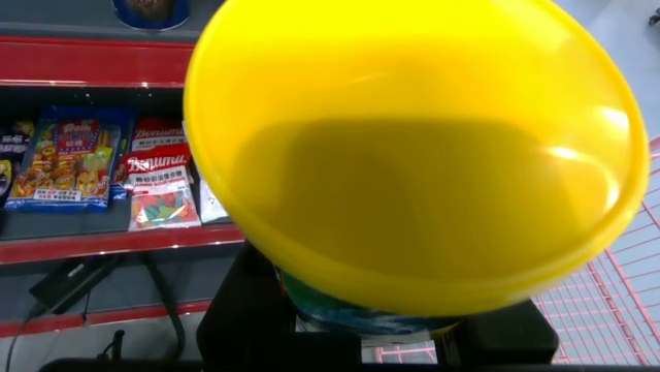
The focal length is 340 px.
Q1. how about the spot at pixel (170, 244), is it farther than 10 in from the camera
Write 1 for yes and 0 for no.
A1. 1

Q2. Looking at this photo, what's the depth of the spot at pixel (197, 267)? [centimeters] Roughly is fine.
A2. ~101 cm

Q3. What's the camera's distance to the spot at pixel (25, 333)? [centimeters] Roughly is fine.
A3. ~88 cm

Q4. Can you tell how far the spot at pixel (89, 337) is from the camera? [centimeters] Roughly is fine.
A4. ~92 cm

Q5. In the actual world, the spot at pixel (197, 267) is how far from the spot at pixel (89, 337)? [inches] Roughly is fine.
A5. ~13 in

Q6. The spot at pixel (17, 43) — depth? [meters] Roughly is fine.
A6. ~0.30 m

